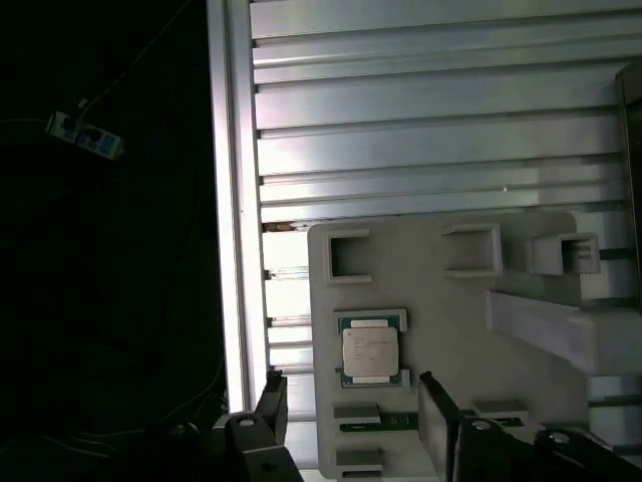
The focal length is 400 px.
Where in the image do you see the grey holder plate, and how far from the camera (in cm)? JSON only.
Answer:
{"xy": [421, 302], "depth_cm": 32.1}

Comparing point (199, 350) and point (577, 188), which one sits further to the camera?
point (199, 350)

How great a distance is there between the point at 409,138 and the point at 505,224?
4.14 inches

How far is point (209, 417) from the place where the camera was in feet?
3.82

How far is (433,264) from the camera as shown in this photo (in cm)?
32.1

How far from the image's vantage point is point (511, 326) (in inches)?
11.10

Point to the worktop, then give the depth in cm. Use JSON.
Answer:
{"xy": [421, 121], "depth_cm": 33.1}

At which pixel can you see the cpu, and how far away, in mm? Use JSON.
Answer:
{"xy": [370, 349], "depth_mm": 307}

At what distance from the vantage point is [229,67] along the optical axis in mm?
341

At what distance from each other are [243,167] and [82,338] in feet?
3.64

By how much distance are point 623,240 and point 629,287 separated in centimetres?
3.9

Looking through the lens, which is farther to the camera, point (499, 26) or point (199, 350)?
point (199, 350)

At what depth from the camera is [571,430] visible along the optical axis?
312mm

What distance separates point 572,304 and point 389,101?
0.22m

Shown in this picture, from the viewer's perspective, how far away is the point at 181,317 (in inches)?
46.04

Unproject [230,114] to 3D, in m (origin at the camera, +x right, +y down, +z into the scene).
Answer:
(-0.076, -0.114, 0.339)

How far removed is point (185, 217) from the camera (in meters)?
1.17

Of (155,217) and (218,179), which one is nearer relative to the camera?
(218,179)

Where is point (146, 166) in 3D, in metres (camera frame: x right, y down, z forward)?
(-0.514, -0.246, 1.181)

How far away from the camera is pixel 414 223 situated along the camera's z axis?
0.32 metres
